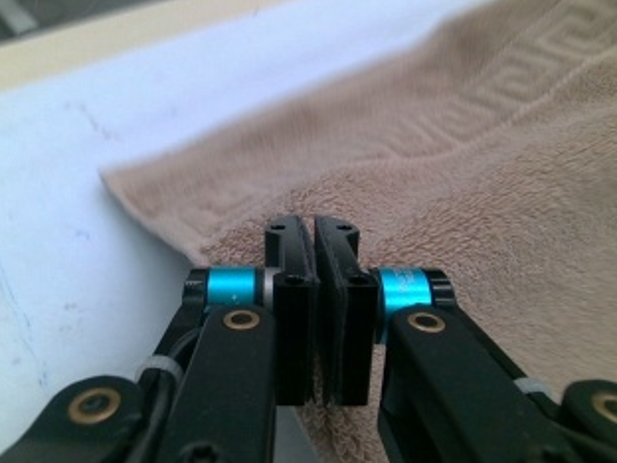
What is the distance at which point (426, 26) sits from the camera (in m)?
0.319

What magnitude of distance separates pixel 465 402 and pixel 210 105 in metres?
0.216

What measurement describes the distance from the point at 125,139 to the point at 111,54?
0.079 meters

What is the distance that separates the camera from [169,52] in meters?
0.262

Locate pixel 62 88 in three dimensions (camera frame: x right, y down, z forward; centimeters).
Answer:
(-14.1, -8.2, 23.1)

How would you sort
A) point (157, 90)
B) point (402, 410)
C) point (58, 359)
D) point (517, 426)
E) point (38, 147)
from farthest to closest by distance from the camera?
point (157, 90)
point (38, 147)
point (58, 359)
point (402, 410)
point (517, 426)

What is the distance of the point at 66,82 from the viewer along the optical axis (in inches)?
9.20

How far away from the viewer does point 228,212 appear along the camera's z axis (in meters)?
0.189

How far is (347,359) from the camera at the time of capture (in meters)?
0.084

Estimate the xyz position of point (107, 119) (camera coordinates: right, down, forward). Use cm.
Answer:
(-10.8, -6.0, 22.1)

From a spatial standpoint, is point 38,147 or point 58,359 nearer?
point 58,359

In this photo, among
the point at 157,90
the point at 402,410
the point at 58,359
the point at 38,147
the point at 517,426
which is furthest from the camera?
the point at 157,90

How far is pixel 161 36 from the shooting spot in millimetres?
272

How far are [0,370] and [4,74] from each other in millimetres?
181

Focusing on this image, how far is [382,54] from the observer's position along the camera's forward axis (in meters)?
0.290

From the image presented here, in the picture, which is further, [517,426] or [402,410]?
[402,410]

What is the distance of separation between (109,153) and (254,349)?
0.588ft

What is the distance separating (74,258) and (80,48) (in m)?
0.157

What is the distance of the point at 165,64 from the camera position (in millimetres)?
255

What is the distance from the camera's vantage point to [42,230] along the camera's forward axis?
178mm

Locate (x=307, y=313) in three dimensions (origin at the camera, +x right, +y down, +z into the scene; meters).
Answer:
(0.000, 0.016, 0.084)

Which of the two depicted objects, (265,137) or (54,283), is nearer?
(54,283)
